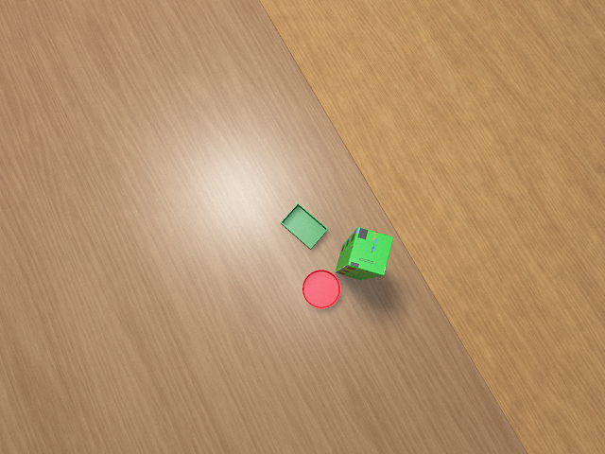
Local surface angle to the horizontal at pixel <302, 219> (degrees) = 1
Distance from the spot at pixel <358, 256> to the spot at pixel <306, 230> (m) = 0.20
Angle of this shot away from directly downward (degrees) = 10
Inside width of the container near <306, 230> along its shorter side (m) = 0.04
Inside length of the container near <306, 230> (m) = 0.06
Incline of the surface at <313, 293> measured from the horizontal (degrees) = 0
